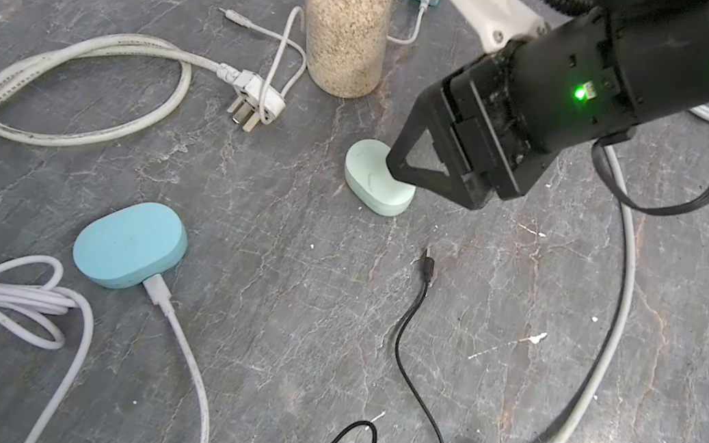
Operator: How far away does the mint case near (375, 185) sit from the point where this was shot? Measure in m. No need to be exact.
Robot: Depth: 0.36m.
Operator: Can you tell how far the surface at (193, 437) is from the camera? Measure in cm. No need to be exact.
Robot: Approximately 30cm.
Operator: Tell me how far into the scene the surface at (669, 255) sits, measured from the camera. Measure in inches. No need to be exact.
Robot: Estimated at 14in.
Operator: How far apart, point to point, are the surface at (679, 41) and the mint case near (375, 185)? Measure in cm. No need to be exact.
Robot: Close to 23cm.
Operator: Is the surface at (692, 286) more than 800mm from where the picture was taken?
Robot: No
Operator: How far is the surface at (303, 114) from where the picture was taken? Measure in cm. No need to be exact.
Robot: It's about 40cm away.
